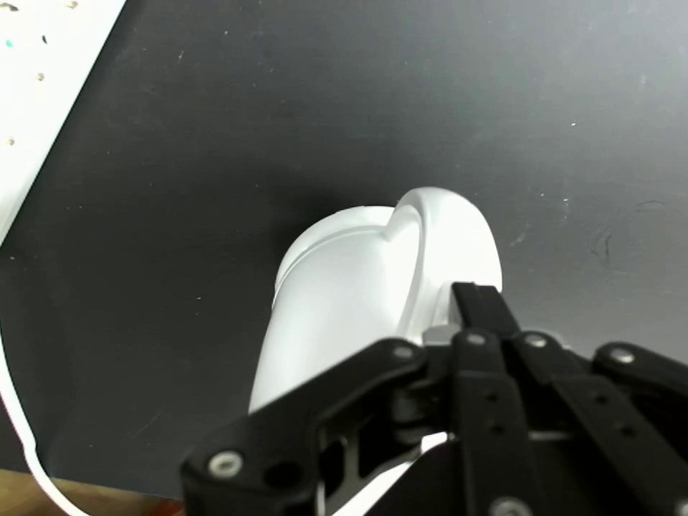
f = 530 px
Along the viewing direction, how far away is the surface at x=211, y=292 (inches)? Leave out the unit. 14.7
Tell me if the surface at x=409, y=471 is nearer to the camera than 1.4 in. Reply YES or NO. NO
Which is further into the scene, the surface at x=221, y=127 or the surface at x=517, y=417? surface at x=221, y=127
What is the true 3D distance from the surface at x=67, y=150 to the surface at x=409, y=471 (inches)? Leave out the unit. 12.3
How do the surface at x=67, y=150 and the surface at x=343, y=408 compare, which is closer to the camera? surface at x=343, y=408
